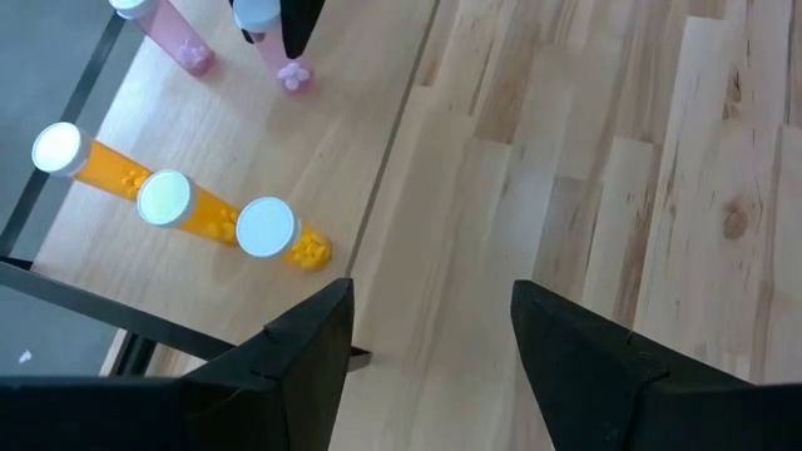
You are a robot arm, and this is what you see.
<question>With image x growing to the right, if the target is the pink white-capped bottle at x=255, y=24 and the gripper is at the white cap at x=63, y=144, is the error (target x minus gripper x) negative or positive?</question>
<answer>positive</answer>
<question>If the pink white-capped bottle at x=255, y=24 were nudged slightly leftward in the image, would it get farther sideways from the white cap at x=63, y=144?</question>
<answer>no</answer>
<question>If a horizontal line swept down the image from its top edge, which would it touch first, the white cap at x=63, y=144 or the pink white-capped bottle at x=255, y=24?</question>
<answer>the pink white-capped bottle</answer>
